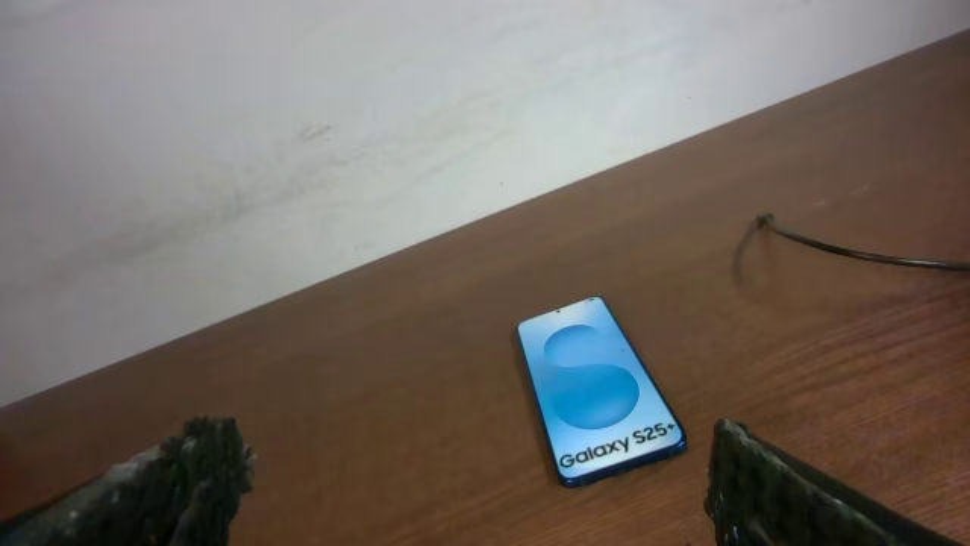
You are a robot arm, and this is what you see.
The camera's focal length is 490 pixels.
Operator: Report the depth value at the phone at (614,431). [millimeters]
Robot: 290
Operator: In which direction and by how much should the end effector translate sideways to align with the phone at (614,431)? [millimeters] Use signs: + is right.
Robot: +76
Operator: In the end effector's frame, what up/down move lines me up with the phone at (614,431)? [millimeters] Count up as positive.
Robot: -139
